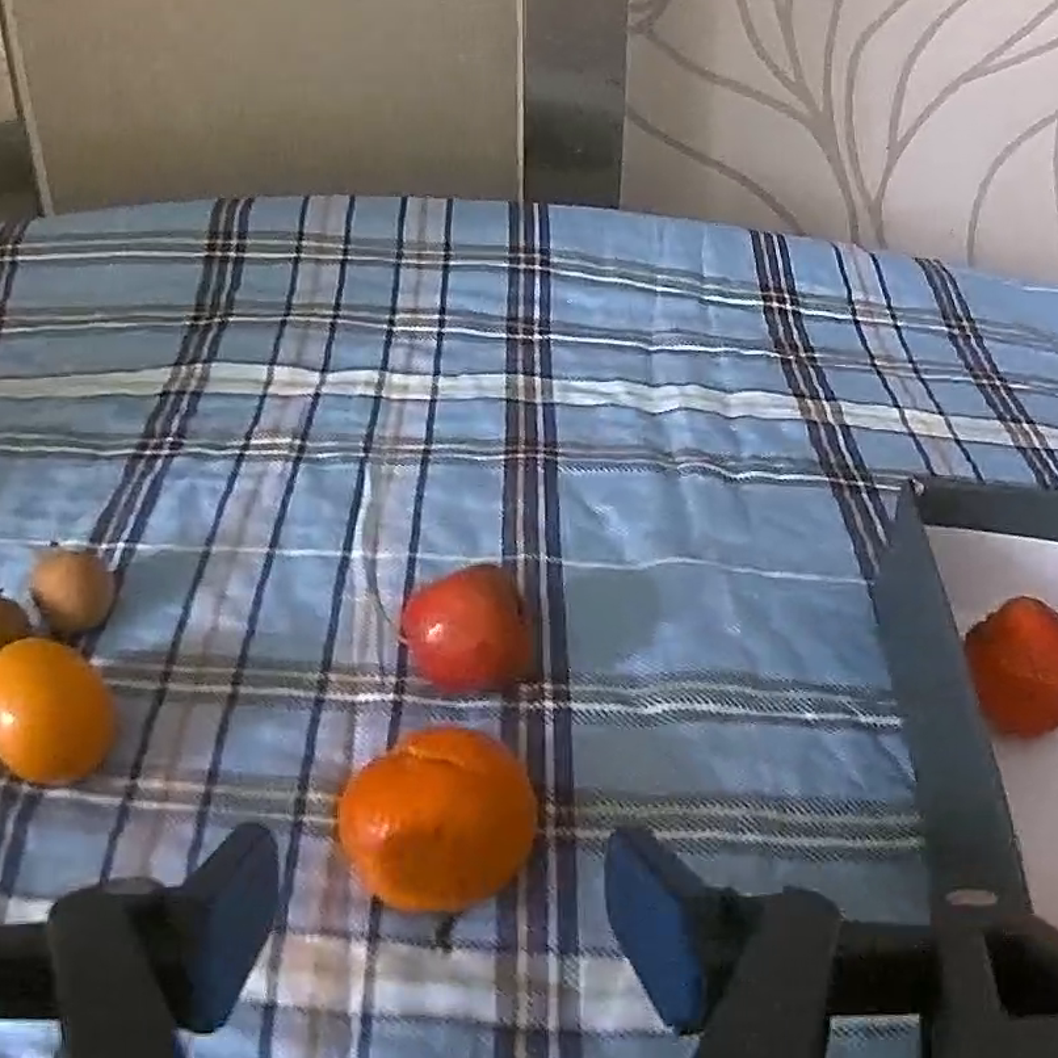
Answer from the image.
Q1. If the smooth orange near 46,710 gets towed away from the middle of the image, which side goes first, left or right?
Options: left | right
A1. left

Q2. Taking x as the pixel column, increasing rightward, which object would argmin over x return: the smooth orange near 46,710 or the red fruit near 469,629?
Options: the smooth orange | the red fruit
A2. the smooth orange

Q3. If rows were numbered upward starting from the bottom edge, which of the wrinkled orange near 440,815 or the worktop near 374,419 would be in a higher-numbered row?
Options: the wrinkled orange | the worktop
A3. the worktop

